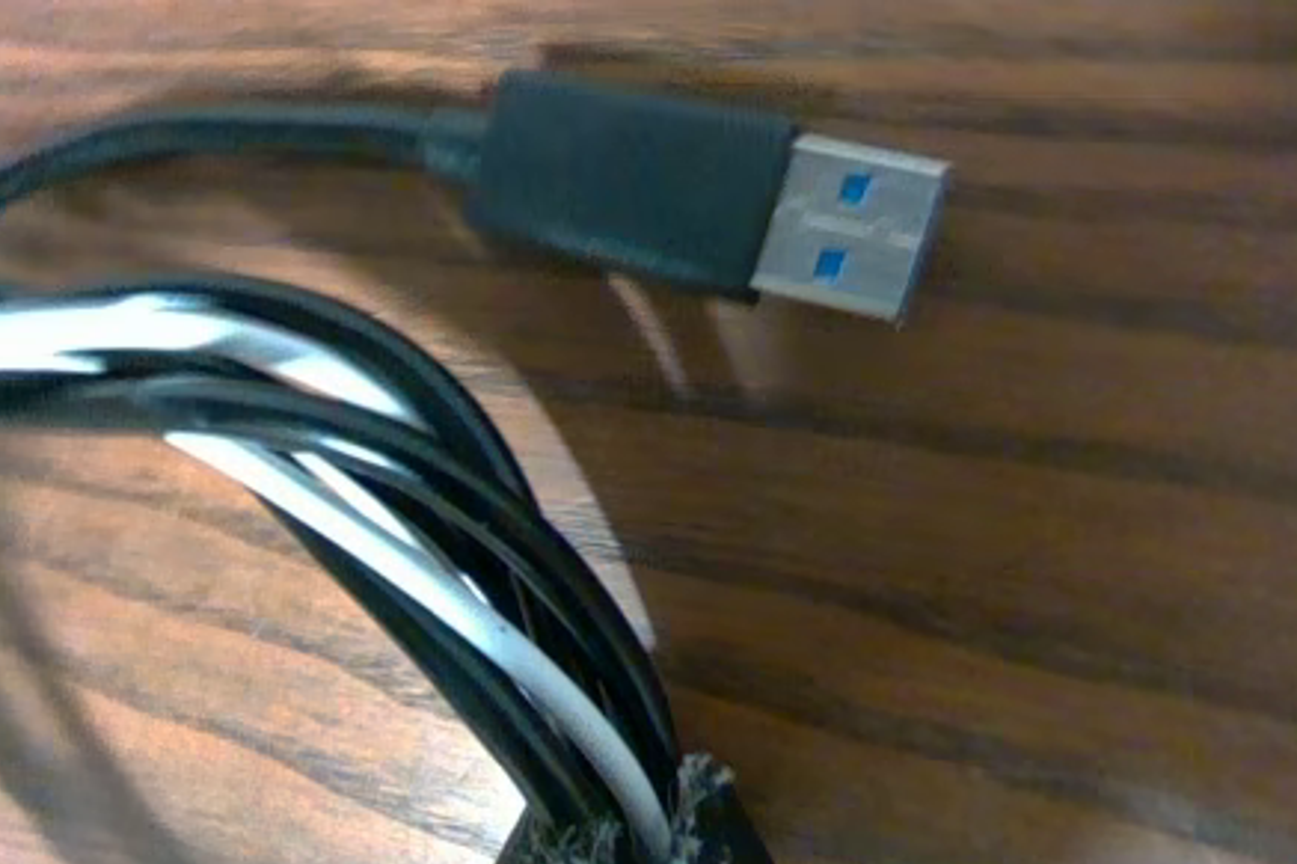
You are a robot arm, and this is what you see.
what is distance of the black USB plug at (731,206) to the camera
3 in
